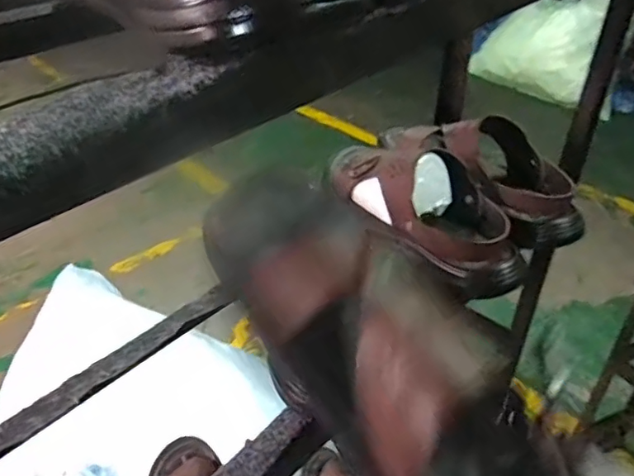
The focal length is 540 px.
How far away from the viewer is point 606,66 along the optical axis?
61.9 cm

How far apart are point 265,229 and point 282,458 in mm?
184

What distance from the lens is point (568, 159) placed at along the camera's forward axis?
2.386 feet

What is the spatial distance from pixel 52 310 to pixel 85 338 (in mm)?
175

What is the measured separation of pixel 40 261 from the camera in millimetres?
2374

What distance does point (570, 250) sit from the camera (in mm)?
2406

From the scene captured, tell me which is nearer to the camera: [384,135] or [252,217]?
[252,217]

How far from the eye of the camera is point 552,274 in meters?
2.42

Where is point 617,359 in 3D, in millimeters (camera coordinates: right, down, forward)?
(707, 287, 1308)

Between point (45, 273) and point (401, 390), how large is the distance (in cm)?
248.4

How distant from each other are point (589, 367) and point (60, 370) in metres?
1.70

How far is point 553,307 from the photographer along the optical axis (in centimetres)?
241.3

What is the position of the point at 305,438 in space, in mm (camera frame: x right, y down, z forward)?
(-9, 152, 409)

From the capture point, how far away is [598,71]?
62.9 cm

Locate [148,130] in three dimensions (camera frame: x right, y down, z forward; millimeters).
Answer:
(-59, -38, 185)

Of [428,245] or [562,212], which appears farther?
[562,212]

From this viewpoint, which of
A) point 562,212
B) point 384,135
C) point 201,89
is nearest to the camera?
point 201,89

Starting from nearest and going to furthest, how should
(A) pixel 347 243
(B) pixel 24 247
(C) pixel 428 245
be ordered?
(A) pixel 347 243
(C) pixel 428 245
(B) pixel 24 247

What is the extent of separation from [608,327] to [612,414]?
1.713 ft

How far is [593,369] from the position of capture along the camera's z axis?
6.243 feet

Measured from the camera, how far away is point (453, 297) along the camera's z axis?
1.748 ft

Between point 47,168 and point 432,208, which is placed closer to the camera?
point 47,168

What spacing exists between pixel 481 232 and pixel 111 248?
8.358 feet
